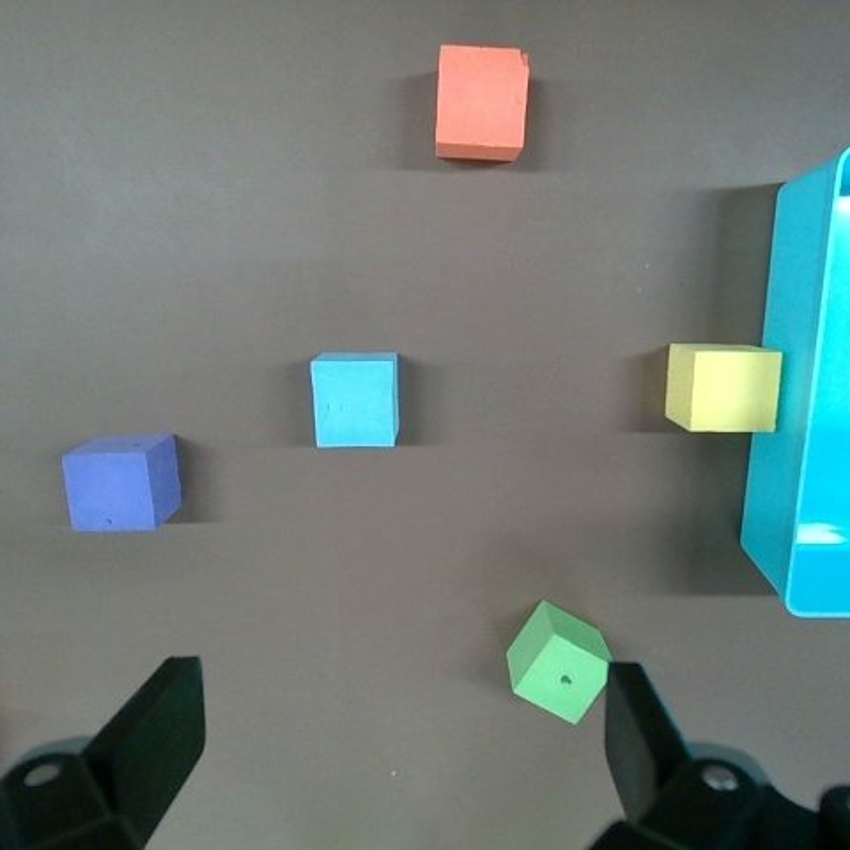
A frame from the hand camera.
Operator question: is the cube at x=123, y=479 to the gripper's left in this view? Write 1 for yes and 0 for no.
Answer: 1
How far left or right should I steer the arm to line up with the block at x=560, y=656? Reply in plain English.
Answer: Around 9.7 centimetres to the right.
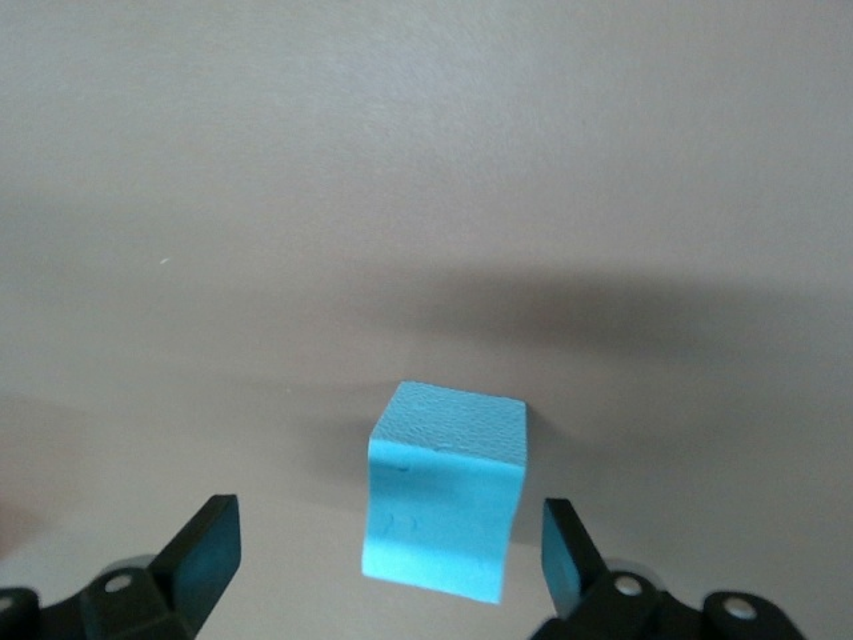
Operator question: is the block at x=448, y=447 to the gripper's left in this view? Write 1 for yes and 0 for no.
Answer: 0
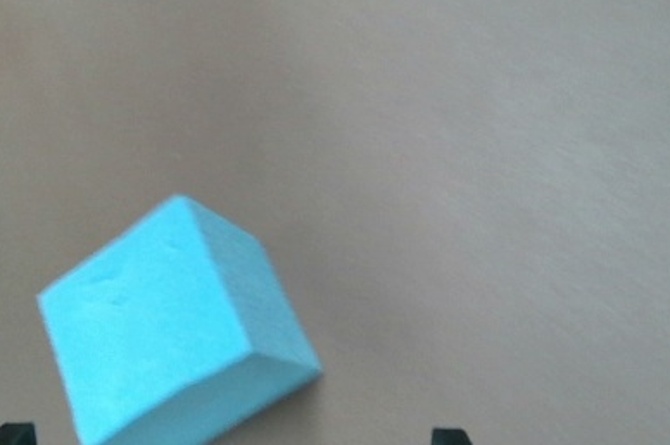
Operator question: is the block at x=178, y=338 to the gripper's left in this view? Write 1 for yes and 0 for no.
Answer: 1
